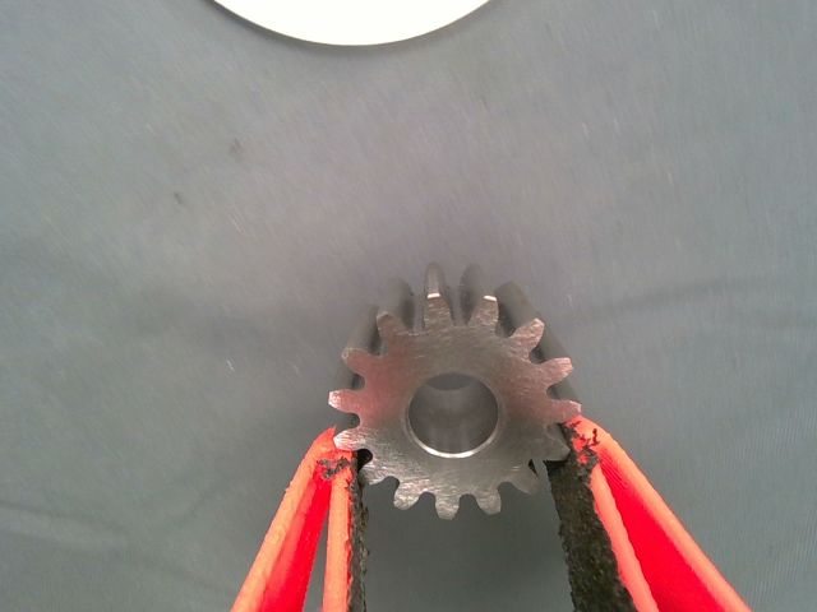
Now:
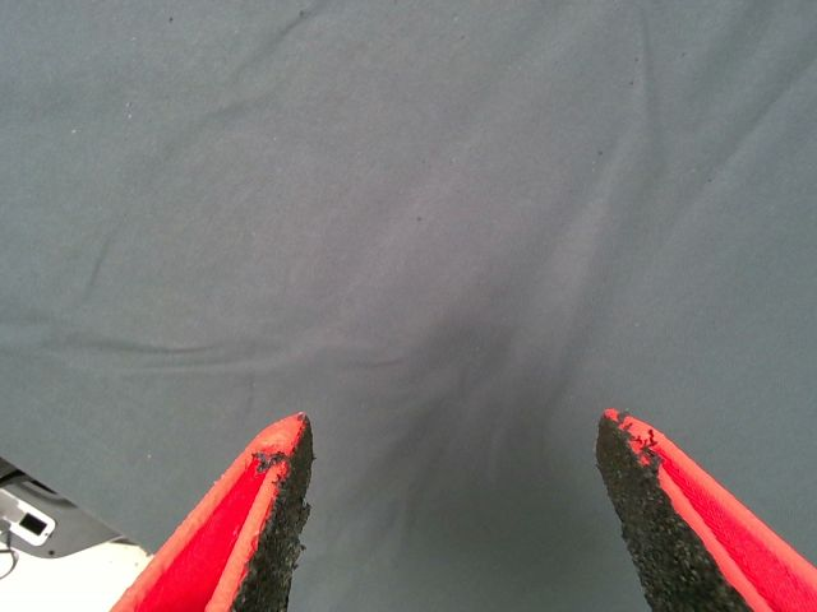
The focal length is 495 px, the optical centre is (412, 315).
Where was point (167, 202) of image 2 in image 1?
hidden
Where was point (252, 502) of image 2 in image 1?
on the gripper
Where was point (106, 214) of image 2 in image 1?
[232, 460]
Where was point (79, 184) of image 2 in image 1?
[214, 422]
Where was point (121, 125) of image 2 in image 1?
[283, 384]
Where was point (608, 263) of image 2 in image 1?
out of view
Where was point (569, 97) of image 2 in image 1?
[751, 504]
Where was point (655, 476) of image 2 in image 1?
on the gripper
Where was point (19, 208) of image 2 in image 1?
[141, 423]
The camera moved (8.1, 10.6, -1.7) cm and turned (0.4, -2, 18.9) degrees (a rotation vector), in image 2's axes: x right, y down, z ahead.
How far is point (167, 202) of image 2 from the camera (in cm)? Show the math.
Match in image 1: hidden, so can't triangulate
Depth by eye: about 18.7 cm
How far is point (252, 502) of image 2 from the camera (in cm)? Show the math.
Match in image 1: it moves with the camera, so can't triangulate
Depth by eye: about 6.8 cm
